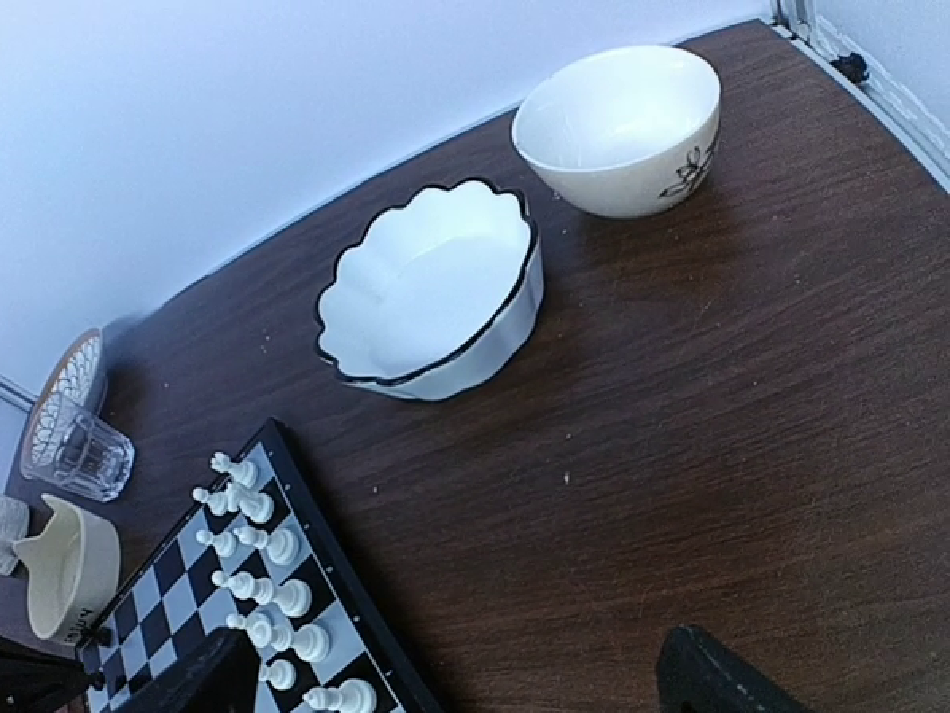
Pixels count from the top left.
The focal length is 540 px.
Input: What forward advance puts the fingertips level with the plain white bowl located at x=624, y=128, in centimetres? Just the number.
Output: 26.8
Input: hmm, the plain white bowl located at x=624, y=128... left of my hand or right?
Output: right
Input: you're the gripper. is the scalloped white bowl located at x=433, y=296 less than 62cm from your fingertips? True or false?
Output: true
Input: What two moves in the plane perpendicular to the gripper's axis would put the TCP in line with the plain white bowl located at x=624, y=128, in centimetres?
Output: right by 10.5, then up by 10.9
